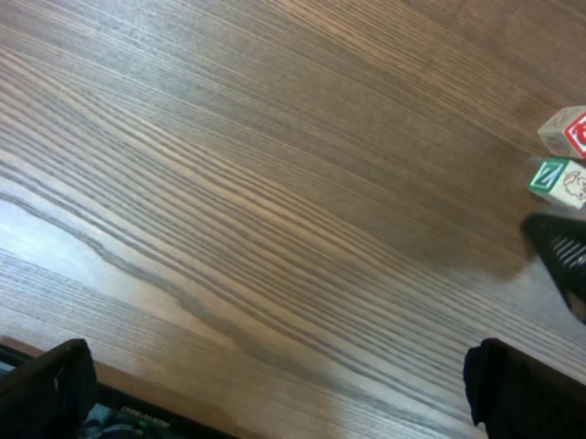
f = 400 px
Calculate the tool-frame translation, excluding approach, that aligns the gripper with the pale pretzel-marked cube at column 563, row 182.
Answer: 8.5 inches right, then 1.4 inches down
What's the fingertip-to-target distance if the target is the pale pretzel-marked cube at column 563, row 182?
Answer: 12.1 inches
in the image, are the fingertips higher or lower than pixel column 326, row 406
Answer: higher
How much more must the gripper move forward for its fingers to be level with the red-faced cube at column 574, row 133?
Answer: 8.9 inches
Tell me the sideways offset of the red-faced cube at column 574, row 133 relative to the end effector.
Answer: 8.6 inches right
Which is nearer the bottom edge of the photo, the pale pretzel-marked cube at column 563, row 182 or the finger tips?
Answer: the finger tips
